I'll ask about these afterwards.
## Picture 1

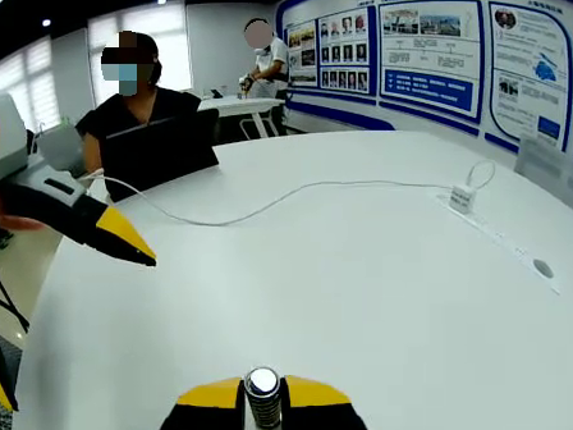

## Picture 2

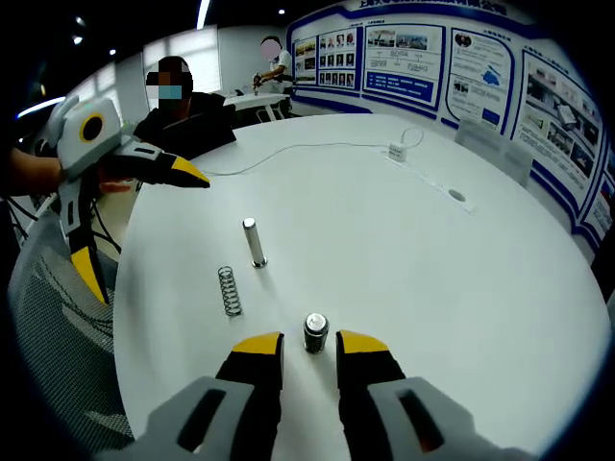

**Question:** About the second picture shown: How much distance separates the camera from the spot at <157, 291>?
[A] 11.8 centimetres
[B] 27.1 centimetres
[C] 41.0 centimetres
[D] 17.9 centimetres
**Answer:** [D]

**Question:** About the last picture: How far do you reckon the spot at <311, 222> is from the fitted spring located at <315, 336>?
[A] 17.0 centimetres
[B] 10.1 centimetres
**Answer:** [A]

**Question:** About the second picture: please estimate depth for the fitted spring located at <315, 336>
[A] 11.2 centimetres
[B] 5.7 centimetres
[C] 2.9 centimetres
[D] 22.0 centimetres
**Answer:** [A]

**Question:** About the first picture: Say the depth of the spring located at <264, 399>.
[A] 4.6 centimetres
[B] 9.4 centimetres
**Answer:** [B]

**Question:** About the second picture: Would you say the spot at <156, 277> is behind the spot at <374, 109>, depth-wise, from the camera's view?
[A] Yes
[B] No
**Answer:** [B]

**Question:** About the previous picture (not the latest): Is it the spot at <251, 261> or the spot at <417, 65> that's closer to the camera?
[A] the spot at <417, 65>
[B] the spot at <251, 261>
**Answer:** [B]

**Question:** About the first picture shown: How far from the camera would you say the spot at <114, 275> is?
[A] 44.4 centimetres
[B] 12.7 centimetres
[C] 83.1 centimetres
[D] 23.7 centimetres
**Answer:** [D]

